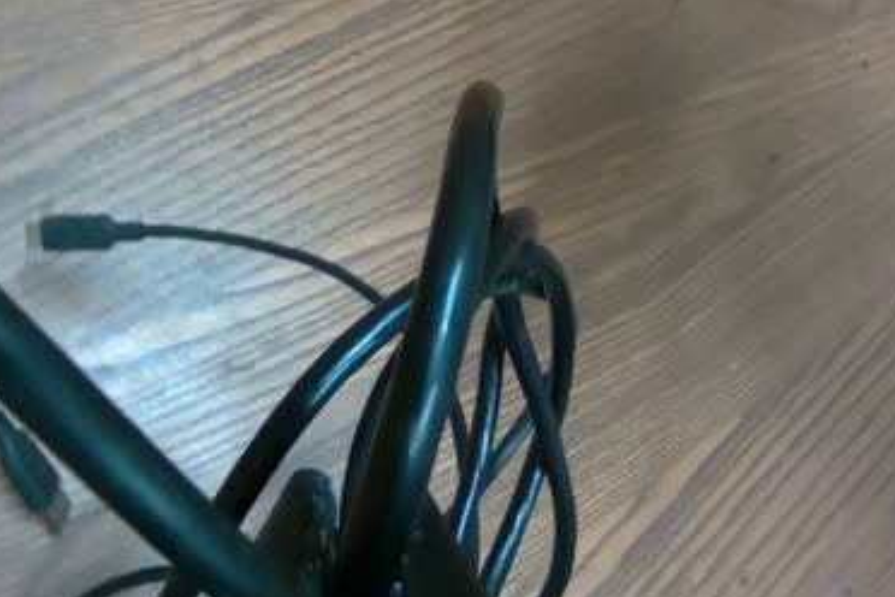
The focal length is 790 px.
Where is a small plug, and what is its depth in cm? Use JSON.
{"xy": [63, 232], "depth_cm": 30.6}
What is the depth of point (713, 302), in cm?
41.2
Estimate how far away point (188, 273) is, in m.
0.32
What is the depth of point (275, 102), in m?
0.36
